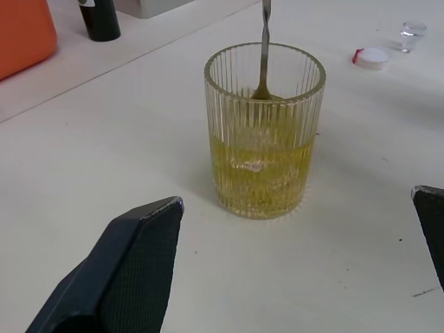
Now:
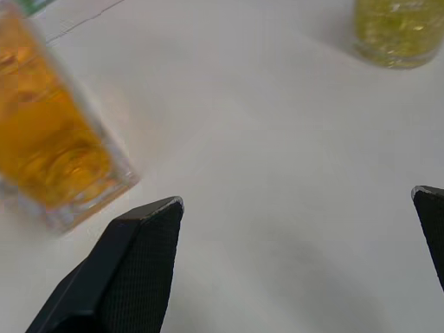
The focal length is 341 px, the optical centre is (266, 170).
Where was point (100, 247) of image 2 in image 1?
on the gripper
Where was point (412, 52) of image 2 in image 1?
[271, 204]
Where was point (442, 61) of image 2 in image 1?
[307, 207]
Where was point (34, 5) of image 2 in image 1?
out of view
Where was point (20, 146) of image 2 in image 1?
out of view
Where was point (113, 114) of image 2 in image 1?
out of view
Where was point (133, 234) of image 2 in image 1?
on the gripper
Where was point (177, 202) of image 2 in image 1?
on the gripper
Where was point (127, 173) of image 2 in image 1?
out of view
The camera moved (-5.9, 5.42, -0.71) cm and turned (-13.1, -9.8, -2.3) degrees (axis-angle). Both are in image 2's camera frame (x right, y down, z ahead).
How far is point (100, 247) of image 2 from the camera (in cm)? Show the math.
Match in image 1: it moves with the camera, so can't triangulate
Depth ≈ 6.7 cm
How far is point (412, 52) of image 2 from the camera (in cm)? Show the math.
Match in image 1: (271, 204)
Lens distortion: small
Without the rotation = (271, 204) rotated by (13.1, 9.8, 2.3) degrees = (331, 127)
Disparity in x = 331 − 412 = -81 px
Pixels from centre = 331 − 266 = 65 px
Depth = (focal length × move right − pixels from centre × move ahead) ÷ disparity = (341 × (-5.9) − 65 × (-0.71)) ÷ (-81) = (-2011.9 − (-46.15)) ÷ (-81) = -1965.75 ÷ (-81) = 24.3 cm
